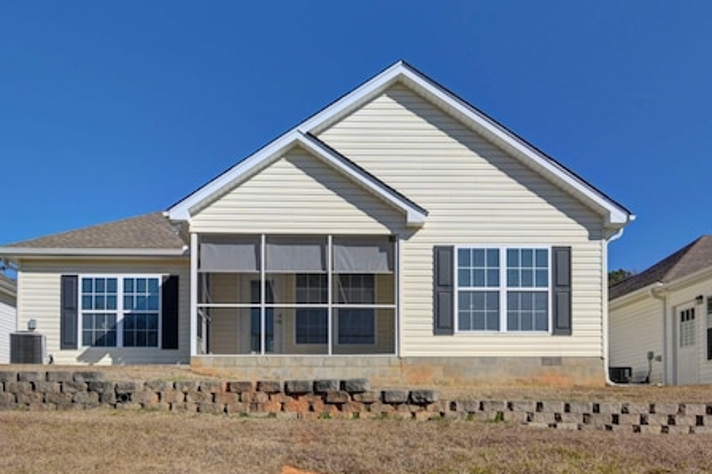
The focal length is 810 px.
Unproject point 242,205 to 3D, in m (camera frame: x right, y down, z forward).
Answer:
(-1.98, -0.54, 14.27)

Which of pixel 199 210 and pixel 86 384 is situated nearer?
pixel 86 384

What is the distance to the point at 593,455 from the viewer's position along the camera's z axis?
773 centimetres

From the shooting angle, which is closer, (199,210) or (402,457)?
(402,457)

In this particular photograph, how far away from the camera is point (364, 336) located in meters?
15.4

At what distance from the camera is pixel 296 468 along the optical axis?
736cm

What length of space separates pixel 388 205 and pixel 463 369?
10.4ft

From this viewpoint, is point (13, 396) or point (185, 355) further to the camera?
point (185, 355)

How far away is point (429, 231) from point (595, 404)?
551 cm

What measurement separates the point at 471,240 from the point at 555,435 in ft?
19.6

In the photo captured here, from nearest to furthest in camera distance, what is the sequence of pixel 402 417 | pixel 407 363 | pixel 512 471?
pixel 512 471 < pixel 402 417 < pixel 407 363

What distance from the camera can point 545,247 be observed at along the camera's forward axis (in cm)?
1446

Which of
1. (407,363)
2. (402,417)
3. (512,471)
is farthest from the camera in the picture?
(407,363)

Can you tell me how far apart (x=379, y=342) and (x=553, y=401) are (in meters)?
5.63

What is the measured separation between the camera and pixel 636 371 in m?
21.1

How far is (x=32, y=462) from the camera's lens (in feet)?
24.9

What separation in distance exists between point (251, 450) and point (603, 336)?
27.3 feet

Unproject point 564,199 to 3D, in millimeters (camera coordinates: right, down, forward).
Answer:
(3791, -677, 14607)

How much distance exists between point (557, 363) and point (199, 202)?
6836mm

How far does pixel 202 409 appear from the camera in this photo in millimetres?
10767

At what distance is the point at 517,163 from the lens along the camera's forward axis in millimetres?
14802

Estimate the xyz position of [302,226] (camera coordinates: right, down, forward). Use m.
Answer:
(-0.93, -0.18, 14.27)

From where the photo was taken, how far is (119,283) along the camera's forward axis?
1657cm
